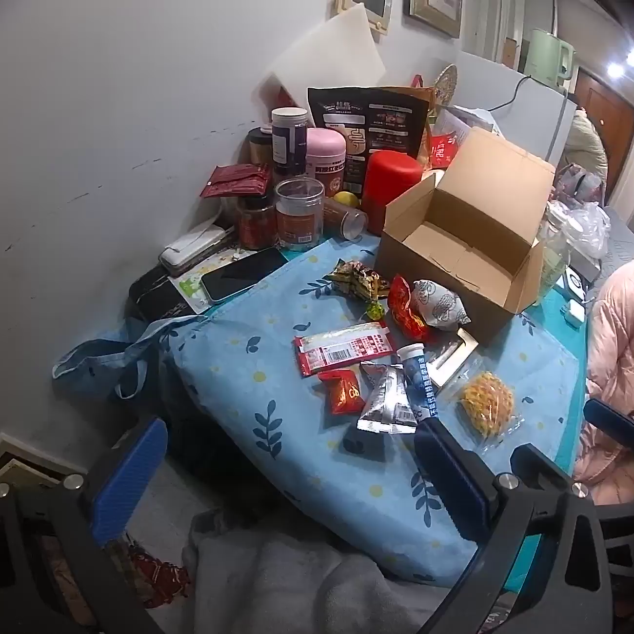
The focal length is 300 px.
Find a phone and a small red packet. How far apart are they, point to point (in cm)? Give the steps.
Phone: at (243, 279), depth ≈ 47.8 cm
Small red packet: at (343, 391), depth ≈ 33.6 cm
Offset in the image plane ≈ 20.4 cm
Depth offset = 47.8 - 33.6 = 14.2 cm
Distance = √(offset in the image plane² + depth offset²) = √(20.4² + 14.2²) = 24.9 cm
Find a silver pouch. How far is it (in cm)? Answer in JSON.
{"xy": [386, 401], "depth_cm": 30.2}
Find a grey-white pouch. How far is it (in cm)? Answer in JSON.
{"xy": [436, 305], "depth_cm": 37.0}
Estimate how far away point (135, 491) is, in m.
0.08
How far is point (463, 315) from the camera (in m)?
0.34
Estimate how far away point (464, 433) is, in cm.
32.4
